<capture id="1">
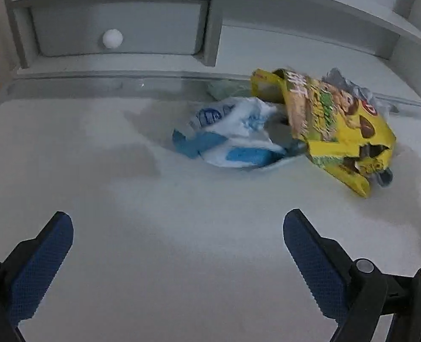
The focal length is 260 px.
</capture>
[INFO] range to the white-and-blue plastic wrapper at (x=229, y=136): 18.6 centimeters
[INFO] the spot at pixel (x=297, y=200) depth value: 22.6 centimeters
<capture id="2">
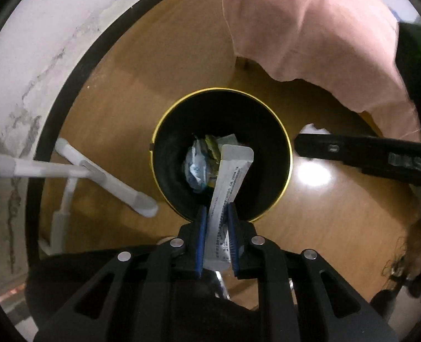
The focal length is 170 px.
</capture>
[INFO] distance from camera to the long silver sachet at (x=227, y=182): 11.3 centimeters
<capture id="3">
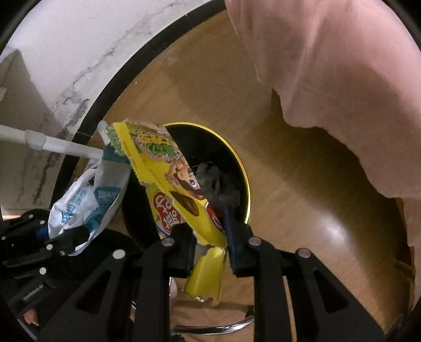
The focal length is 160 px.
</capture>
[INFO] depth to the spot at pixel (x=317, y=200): 37.1 centimeters
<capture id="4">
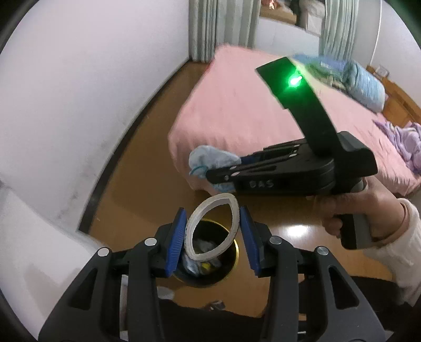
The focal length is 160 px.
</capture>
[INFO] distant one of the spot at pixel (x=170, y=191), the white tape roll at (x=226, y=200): the spot at pixel (x=170, y=191)
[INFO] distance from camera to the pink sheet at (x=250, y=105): 64.6 centimeters
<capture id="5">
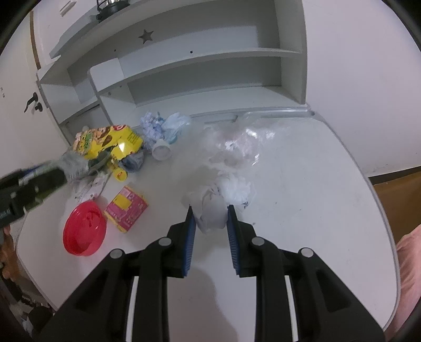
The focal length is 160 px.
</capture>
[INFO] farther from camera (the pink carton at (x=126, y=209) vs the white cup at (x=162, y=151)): the white cup
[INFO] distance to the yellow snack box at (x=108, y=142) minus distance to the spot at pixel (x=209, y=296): 10.9 centimeters
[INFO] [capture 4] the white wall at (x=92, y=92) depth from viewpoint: 59.6 centimeters
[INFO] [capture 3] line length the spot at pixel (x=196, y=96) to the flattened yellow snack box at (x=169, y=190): 50.2 centimeters
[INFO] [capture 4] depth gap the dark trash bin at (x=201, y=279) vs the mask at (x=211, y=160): 32.1 centimeters
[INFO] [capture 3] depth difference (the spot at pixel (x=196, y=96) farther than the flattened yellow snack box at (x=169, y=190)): 41.5 centimeters
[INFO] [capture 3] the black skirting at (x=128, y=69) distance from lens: 62.1 centimeters
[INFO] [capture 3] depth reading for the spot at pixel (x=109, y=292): 4.2 centimeters
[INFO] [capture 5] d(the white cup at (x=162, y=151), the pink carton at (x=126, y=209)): 10.4 centimeters
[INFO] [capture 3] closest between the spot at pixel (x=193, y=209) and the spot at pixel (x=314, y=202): the spot at pixel (x=193, y=209)
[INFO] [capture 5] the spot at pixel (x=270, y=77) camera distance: 38.0 centimeters
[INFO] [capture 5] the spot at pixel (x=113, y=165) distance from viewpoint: 24.0 centimeters
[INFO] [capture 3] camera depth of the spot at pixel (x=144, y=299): 4.2 centimeters
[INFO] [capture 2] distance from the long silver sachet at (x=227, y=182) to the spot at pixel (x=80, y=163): 63.4 centimeters
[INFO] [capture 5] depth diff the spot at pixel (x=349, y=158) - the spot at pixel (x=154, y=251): 10.8 centimeters
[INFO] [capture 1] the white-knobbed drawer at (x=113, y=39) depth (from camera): 27.0 centimeters
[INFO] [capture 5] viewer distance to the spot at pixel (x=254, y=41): 31.1 centimeters
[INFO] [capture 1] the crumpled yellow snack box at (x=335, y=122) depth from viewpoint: 20.2 centimeters
